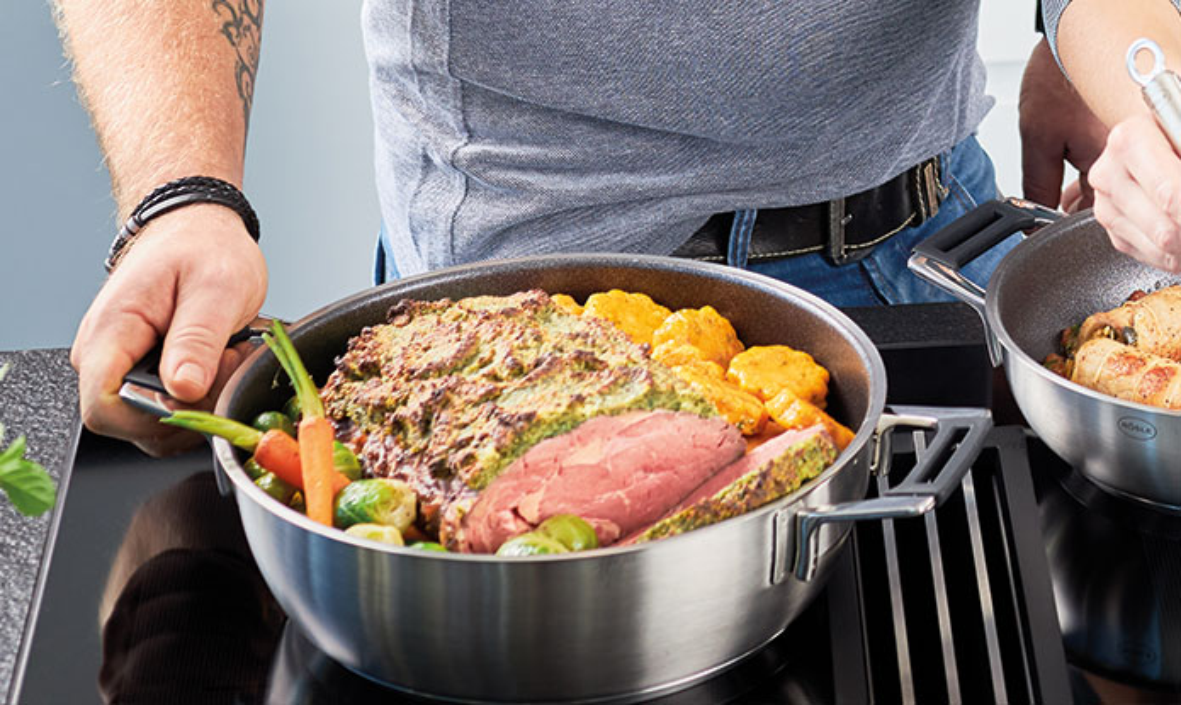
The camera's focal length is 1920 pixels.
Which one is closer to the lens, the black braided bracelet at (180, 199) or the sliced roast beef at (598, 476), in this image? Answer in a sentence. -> Of the black braided bracelet at (180, 199) and the sliced roast beef at (598, 476), nearest the camera position is the sliced roast beef.
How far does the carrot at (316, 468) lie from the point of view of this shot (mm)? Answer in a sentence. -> The carrot at (316, 468) sits 760 millimeters from the camera.
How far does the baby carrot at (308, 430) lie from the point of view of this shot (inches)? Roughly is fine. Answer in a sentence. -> The baby carrot at (308, 430) lies at roughly 30 inches from the camera.
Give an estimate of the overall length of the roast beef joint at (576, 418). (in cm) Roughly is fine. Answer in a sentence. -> The physical length of the roast beef joint at (576, 418) comes to roughly 21 centimeters.
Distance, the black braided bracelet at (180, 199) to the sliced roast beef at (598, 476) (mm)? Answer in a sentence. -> The real-world distance between the black braided bracelet at (180, 199) and the sliced roast beef at (598, 476) is approximately 288 millimeters.
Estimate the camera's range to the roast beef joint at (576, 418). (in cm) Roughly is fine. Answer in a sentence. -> The roast beef joint at (576, 418) is at a depth of 77 centimeters.
